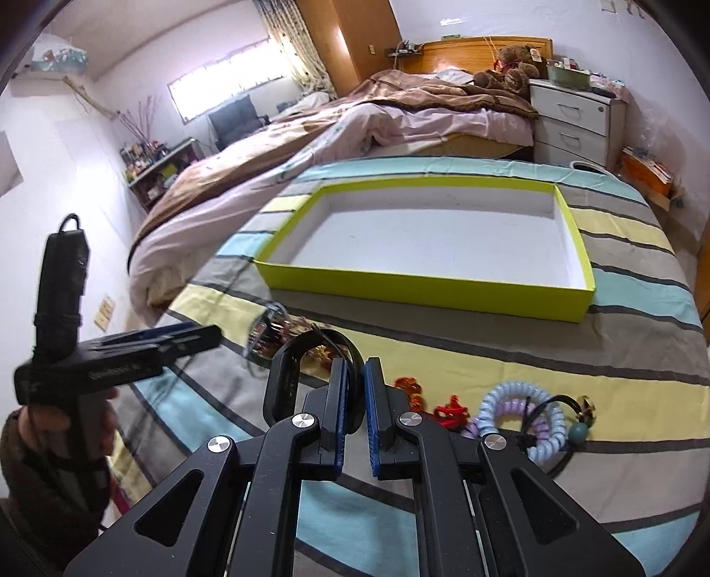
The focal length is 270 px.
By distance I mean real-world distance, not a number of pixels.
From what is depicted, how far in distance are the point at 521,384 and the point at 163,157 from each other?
9.310ft

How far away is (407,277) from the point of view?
17.7cm

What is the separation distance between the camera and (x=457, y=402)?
13.1 centimetres

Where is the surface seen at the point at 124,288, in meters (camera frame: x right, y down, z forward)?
(-1.497, -0.064, 1.326)

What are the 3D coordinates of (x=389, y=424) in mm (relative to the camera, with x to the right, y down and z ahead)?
(11, 37, 73)

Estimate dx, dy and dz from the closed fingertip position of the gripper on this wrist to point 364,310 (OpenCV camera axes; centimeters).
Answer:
(0.8, -2.7, 8.2)

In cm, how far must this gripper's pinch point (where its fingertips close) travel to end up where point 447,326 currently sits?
8.4

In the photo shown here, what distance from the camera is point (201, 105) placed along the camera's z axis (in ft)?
6.259

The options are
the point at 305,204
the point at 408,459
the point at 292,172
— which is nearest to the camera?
the point at 408,459

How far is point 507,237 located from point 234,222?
637 mm

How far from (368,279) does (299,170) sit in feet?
1.920

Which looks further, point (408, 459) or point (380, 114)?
point (380, 114)

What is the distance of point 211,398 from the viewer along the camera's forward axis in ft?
0.628

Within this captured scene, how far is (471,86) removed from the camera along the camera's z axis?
92.4 cm

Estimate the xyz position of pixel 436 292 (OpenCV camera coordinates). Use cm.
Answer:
(5.6, -0.4, 17.8)

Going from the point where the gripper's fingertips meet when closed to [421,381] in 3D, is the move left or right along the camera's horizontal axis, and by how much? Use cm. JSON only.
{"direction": "right", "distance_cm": 4.2}

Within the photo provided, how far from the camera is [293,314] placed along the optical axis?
23.0 centimetres

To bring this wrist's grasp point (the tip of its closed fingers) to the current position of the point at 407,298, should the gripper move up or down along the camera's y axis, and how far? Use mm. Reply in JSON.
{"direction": "up", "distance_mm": 37}

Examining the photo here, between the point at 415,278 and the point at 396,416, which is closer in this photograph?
the point at 396,416

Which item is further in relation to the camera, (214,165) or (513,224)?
(214,165)

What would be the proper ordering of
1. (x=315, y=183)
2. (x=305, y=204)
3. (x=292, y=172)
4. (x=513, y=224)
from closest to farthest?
(x=513, y=224), (x=305, y=204), (x=315, y=183), (x=292, y=172)

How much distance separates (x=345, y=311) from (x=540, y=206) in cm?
22.6

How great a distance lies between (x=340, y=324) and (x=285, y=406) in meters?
0.091

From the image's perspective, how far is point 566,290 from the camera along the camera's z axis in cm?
13.0

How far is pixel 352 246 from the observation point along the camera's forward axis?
10.53 inches

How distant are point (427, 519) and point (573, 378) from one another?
14.9 cm

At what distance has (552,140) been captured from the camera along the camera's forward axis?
2.653 ft
